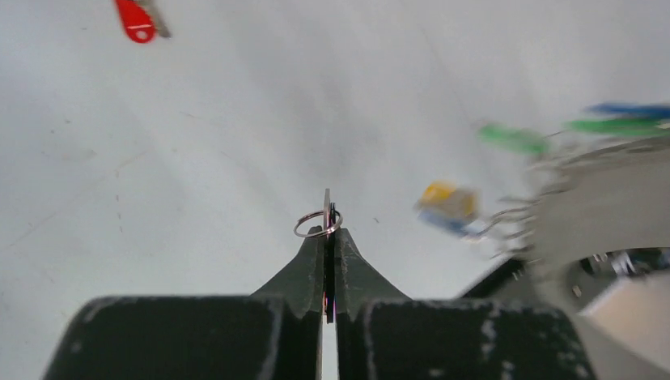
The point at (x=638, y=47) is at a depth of 16.8 in.
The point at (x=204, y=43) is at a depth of 11.1 in.
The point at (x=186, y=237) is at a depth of 11.9 in.
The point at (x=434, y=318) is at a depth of 1.3 in.
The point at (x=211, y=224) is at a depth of 12.1 in.
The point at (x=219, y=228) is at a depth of 12.2 in.
